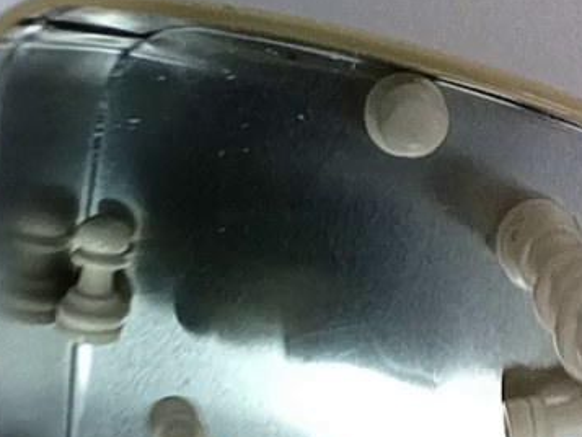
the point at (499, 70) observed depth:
11.0 cm
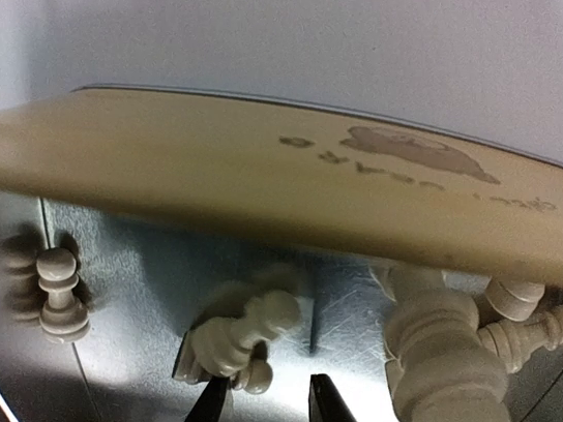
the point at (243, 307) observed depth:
9.4 cm
